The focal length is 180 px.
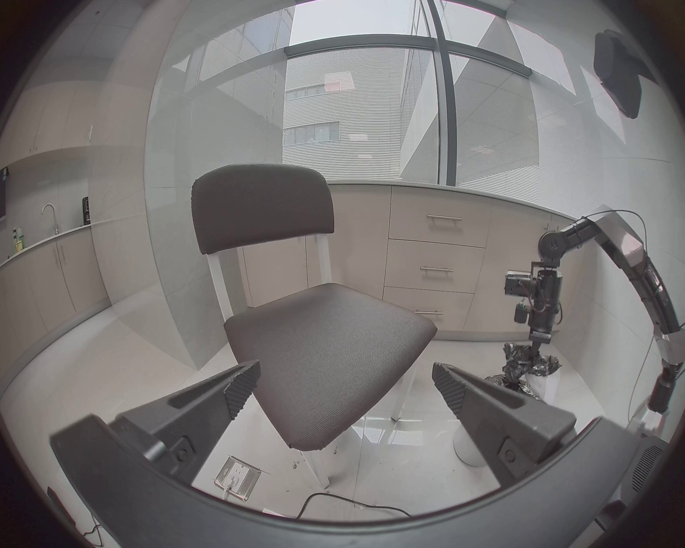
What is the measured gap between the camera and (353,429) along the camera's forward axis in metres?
0.535

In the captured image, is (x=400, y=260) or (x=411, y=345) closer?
(x=411, y=345)

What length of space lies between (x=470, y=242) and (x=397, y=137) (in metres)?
0.848

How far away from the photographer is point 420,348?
0.328 m

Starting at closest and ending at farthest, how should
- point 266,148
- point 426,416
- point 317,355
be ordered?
point 317,355 → point 426,416 → point 266,148

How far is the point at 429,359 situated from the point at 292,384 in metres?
0.831

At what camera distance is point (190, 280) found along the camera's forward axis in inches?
25.23

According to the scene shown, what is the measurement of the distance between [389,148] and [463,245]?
0.815 meters

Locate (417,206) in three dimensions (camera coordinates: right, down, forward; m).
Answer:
(0.302, -0.285, 0.703)

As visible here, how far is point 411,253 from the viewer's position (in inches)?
30.72

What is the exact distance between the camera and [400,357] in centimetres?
29.8

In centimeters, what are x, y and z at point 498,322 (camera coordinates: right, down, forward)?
(84.3, 25.0, 80.4)

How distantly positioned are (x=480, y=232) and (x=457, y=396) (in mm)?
852

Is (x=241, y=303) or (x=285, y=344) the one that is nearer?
(x=285, y=344)

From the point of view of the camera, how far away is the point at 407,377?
0.474 metres

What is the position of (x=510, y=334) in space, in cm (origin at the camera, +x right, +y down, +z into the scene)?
(100.8, 35.0, 85.0)

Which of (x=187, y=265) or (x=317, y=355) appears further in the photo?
(x=187, y=265)

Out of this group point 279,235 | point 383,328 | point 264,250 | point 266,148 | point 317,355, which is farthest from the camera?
point 266,148

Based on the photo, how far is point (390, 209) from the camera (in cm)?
73.1

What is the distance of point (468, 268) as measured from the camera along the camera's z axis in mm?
747

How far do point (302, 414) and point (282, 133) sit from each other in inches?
63.09

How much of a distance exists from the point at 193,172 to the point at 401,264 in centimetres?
98.1

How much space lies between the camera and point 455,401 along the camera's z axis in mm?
69
